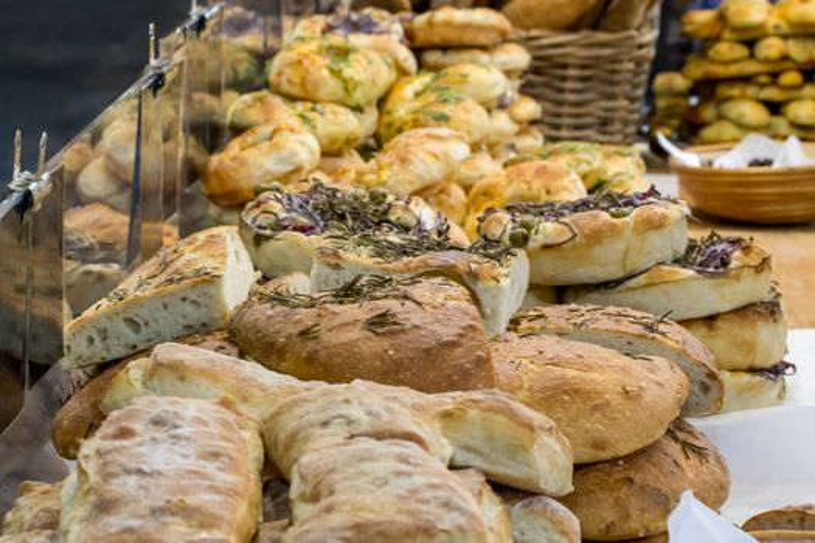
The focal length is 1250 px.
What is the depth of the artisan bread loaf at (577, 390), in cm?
176.6
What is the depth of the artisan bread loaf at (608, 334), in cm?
209.2
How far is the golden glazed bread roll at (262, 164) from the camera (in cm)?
335.7
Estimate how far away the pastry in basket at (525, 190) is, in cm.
359.8
